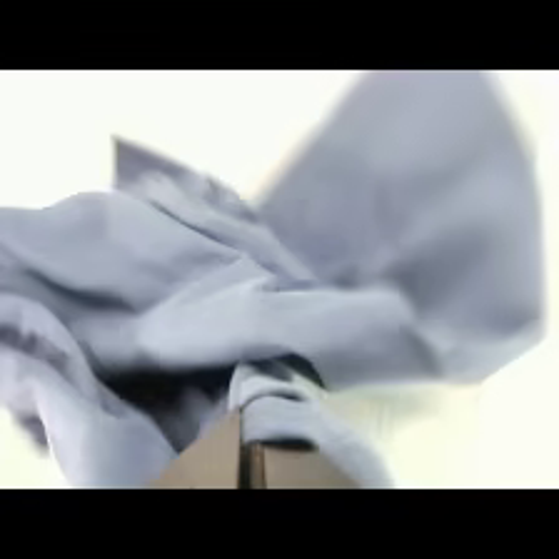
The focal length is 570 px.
the surface at (86, 133) depth from viewpoint (cm):
40.4
deeper object, the surface at (555, 365) vs the surface at (46, 180):
surface at (46, 180)
true distance the surface at (83, 145) to the surface at (46, 180) (cm):
4.4
